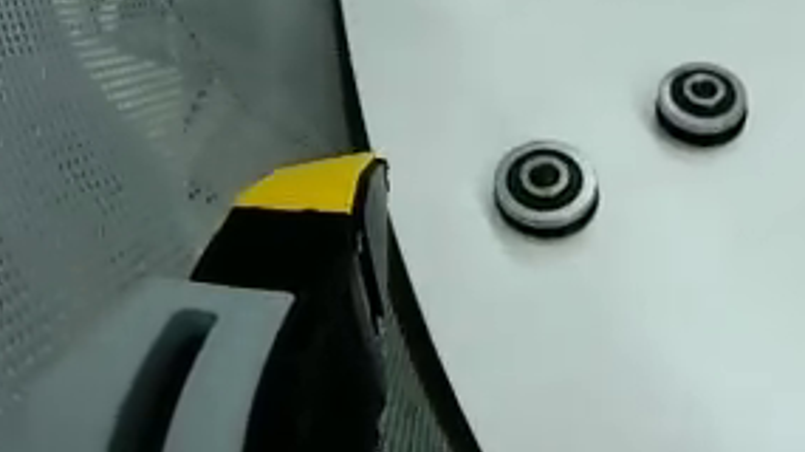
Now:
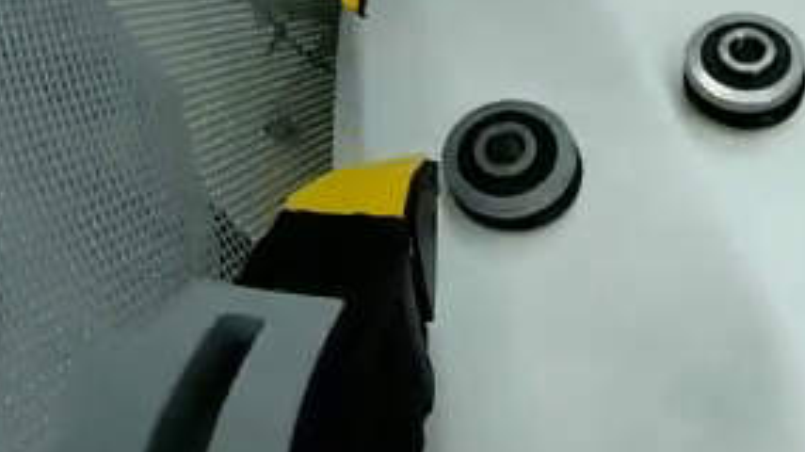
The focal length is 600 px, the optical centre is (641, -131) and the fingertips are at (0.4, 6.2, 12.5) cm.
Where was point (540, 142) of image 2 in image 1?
[570, 170]
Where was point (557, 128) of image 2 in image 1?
[579, 158]
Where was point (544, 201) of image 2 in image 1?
[574, 214]
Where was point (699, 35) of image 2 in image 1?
[666, 79]
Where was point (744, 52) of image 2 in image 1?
[702, 90]
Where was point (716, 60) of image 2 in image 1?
[681, 97]
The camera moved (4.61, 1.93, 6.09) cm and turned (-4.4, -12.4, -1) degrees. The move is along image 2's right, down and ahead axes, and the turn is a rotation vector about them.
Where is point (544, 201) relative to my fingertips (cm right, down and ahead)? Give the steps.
Match in image 1: (574, 214)
Lens distortion: large, but it mostly cancels out here
Corrected for the turn = (574, 214) rotated by (4.4, 12.4, 1) degrees = (699, 155)
Disparity in x = 699 - 544 = 155 px
Pixels from centre = 699 - 641 = 58 px
Depth = (focal length · move right - pixels from centre · move ahead) / disparity = (600 · 4.61 - 58 · 6.09) / 155 = (2766 - 353.22) / 155 = 2412.78 / 155 = 15.6 cm
Right of the camera ≈ -2.9 cm
Down from the camera ≈ 9.8 cm
From the fingertips = (right, down, depth) - fingertips = (-2.9, 9.8, 15.6) - (0.4, 6.2, 12.5) = (-3.3, 3.6, 3.1) cm
Would closing now pinch that exact spot? no
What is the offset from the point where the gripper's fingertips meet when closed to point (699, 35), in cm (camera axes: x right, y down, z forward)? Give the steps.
Match in image 1: (666, 79)
Lens distortion: small
Corrected for the turn = (666, 79) rotated by (4.4, 12.4, 1) degrees = (794, 36)
Disparity in x = 794 - 699 = 95 px
Pixels from centre = 794 - 641 = 153 px
Depth = (focal length · move right - pixels from centre · move ahead) / disparity = (600 · 4.61 - 153 · 6.09) / 95 = (2766 - 931.77) / 95 = 1834.23 / 95 = 19.3 cm
Right of the camera = (x - centre x) · depth / focal length = (699 - 641) · 19.3 / 600 = 1.9 cm
Down from the camera = (y - centre y) · depth / focal length = (35 - (-131)) · 19.3 / 600 = 5.3 cm
From the fingertips = (right, down, depth) - fingertips = (1.9, 5.3, 19.3) - (0.4, 6.2, 12.5) = (1.5, -0.9, 6.8) cm
Would closing now pinch that exact spot? no
